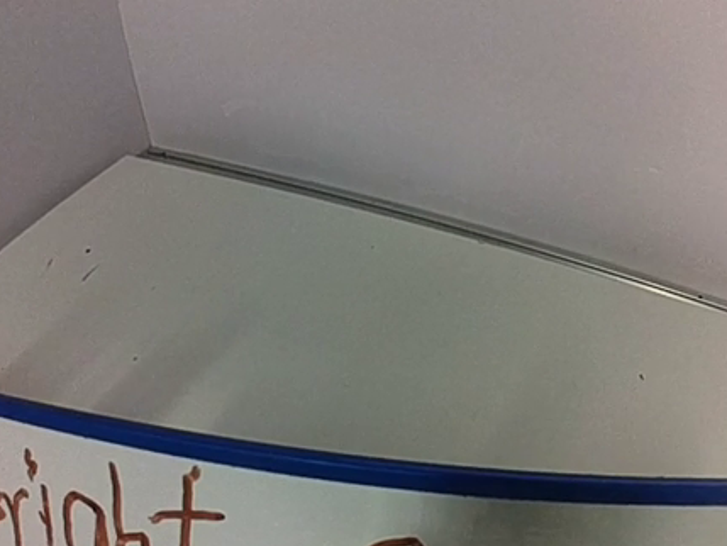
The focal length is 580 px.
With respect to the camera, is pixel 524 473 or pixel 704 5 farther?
pixel 704 5

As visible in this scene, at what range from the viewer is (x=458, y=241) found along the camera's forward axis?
520 millimetres

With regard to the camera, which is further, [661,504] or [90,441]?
[90,441]

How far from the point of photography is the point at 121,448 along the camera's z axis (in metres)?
0.138

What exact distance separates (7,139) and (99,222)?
5.74 inches

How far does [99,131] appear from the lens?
0.670 m

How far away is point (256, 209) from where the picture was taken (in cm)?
58.4

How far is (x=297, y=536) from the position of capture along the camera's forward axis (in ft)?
0.438

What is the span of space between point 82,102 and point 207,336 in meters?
0.383

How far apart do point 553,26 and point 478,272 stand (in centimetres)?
21.3

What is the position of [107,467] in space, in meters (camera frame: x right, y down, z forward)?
(-0.069, 0.050, 0.140)

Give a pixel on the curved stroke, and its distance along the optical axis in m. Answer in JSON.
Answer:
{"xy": [407, 541], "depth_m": 0.129}

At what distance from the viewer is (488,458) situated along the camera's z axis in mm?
347

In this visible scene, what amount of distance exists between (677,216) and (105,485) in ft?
1.525

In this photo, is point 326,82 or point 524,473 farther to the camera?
point 326,82

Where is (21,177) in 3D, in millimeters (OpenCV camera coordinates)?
(-392, -114, 588)

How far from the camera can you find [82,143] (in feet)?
2.142

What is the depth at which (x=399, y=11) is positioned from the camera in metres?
0.468
